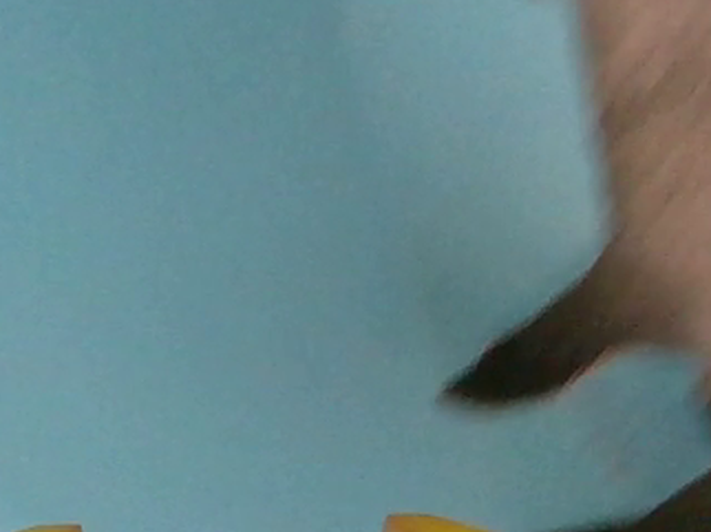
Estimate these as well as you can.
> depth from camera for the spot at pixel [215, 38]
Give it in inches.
5.2 in
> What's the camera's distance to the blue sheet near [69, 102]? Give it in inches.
5.9 in
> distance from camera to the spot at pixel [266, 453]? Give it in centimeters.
17.4 cm
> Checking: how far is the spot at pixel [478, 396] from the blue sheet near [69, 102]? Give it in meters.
0.087 m
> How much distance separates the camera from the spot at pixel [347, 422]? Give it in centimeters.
16.0 cm
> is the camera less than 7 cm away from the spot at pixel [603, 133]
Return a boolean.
False
